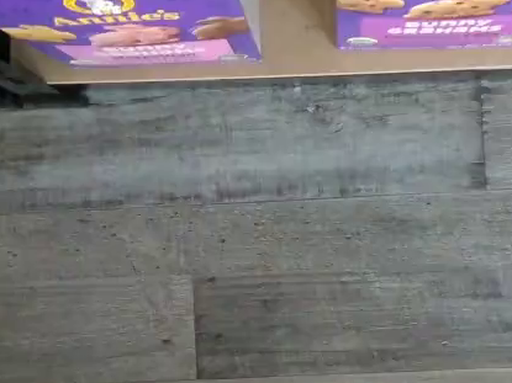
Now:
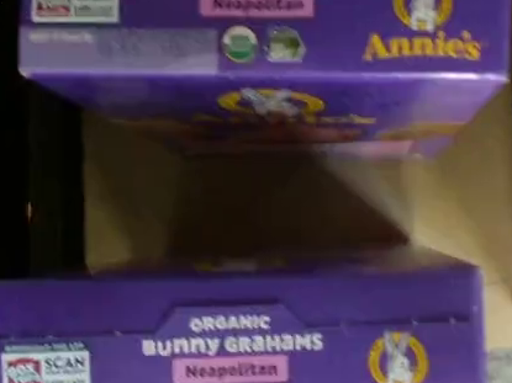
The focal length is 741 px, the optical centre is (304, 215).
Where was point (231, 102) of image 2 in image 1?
out of view
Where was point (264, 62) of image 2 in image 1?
out of view
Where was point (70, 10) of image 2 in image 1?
out of view
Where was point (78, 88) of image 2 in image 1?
out of view
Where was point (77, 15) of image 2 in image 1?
out of view
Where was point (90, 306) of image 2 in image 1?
out of view
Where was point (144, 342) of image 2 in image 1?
out of view
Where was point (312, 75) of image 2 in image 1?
out of view
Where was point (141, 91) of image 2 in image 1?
out of view
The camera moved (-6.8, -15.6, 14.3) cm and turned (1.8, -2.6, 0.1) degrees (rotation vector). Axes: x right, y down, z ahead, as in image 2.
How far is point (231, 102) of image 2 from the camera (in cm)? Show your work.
Same point in image 1: out of view, so can't triangulate
Depth by eye ≈ 23.8 cm
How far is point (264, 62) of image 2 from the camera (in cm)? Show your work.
Same point in image 1: out of view, so can't triangulate
Depth by eye ≈ 20.4 cm
